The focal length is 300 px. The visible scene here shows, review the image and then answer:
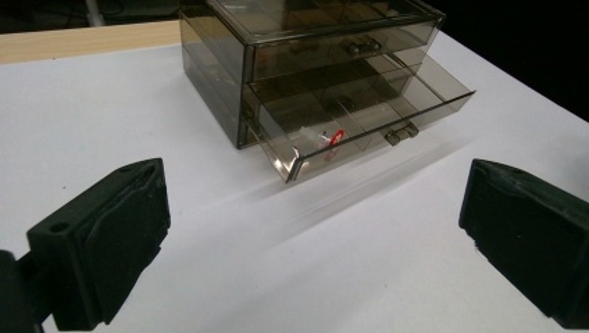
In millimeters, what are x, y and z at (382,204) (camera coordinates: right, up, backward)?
(77, -33, -265)

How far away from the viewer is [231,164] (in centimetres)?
26.5

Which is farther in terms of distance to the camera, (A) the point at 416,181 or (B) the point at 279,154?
(A) the point at 416,181

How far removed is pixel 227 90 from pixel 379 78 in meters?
0.161

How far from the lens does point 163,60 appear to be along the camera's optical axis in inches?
13.53

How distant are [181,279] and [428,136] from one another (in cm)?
29.0

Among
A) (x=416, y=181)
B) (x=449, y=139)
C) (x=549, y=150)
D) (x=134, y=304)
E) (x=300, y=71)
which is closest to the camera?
(x=134, y=304)

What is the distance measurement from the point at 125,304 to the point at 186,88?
0.217 m

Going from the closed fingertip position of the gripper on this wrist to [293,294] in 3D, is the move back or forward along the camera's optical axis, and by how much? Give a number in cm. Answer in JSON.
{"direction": "forward", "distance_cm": 8.9}

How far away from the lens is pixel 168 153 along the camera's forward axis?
260mm

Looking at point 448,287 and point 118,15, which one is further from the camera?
point 118,15

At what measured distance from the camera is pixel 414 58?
0.330 meters

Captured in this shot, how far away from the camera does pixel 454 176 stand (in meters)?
0.308

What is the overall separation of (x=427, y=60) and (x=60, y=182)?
36.4cm

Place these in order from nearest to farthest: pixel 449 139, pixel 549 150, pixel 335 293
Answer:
pixel 335 293
pixel 449 139
pixel 549 150

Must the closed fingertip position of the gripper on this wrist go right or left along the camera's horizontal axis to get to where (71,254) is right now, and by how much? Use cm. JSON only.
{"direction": "left", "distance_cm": 5.1}

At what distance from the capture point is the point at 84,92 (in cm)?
28.8

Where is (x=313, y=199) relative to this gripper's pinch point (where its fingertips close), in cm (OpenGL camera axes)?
(0.6, -2.0, -14.3)

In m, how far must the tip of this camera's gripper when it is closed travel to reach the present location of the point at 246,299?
0.121

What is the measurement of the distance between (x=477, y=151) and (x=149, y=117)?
352 mm

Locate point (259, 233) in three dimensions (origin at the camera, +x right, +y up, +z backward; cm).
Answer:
(-2.7, -5.1, -22.7)

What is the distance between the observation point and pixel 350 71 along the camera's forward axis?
282mm

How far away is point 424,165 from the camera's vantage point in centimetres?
30.8

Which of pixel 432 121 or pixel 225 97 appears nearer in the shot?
pixel 225 97

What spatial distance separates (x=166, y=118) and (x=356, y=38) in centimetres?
18.8

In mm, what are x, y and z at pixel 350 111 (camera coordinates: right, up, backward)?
(62, 61, -332)

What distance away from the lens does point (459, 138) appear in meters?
0.352
